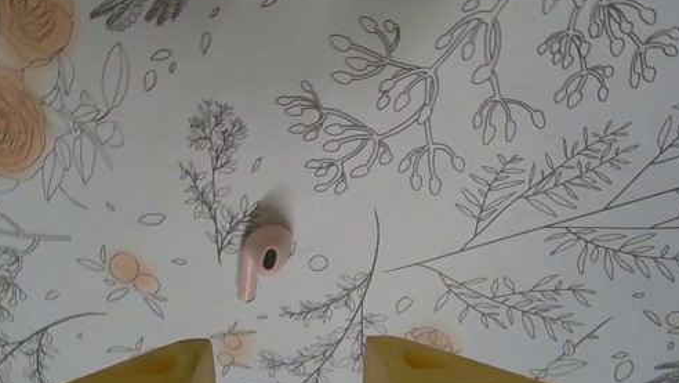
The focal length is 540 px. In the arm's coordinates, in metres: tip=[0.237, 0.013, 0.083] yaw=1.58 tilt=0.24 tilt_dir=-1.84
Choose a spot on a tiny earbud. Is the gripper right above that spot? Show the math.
Tiny earbud: at (265, 256)
Going straight down, the gripper lands at: (341, 185)
Gap right in the picture ≈ -0.020 m
Gap up in the picture ≈ -0.018 m
Picture right, in the arm's axes = (cos(yaw), sin(yaw)) = (cos(1.58), sin(1.58)) = (-0.009, 1.000)
Picture up, in the arm's axes = (-sin(yaw), cos(yaw)) = (-1.000, -0.009)
Move = gap right · picture right + gap up · picture up = -0.020 · (-0.009, 1.000) + (-0.018) · (-1.000, -0.009) = (0.018, -0.020) m
Target = tip + move = (0.237, 0.013) + (0.018, -0.020) = (0.255, -0.007) m
Distance to move = √(0.018² + (-0.020)²) = 0.027 m
Lined up (within 0.02 m)? 0.027 ≥ 0.02, so no
